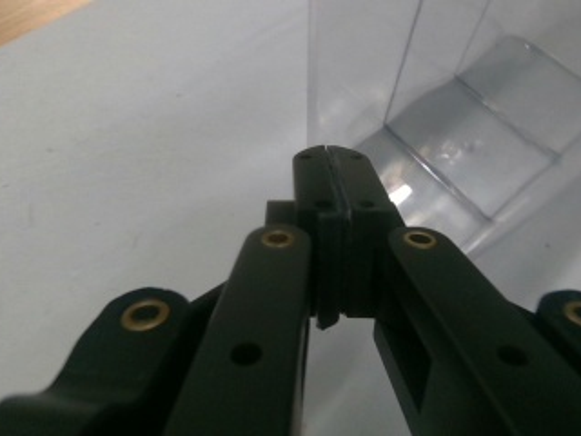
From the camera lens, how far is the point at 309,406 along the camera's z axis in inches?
4.51

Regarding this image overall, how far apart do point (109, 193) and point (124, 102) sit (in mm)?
44

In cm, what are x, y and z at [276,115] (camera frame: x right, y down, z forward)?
(-0.5, -4.2, 16.1)

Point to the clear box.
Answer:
(496,109)

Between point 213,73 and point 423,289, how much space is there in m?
0.141

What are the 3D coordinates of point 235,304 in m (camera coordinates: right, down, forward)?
(-0.009, 0.014, 0.064)

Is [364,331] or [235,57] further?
[235,57]

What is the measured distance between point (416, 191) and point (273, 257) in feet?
0.297

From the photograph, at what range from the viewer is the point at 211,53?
0.582 feet

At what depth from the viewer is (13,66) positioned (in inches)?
6.93

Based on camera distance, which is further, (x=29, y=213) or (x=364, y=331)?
(x=29, y=213)

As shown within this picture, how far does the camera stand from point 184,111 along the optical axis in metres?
0.163

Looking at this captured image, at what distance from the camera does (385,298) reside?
84 mm

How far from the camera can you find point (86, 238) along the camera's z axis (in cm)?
13.9

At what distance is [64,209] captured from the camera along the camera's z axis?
145 millimetres

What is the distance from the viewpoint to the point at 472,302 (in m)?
0.063

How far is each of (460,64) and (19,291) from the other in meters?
0.201
